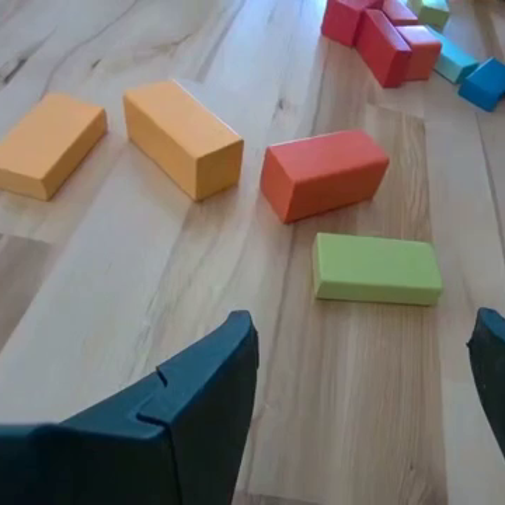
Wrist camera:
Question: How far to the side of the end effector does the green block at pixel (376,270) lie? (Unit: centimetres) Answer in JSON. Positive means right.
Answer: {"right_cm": 1.5}

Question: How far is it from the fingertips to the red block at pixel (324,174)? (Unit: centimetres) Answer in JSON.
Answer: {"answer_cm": 13.0}

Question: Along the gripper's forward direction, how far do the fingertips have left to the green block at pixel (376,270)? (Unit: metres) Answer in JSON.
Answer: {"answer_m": 0.102}

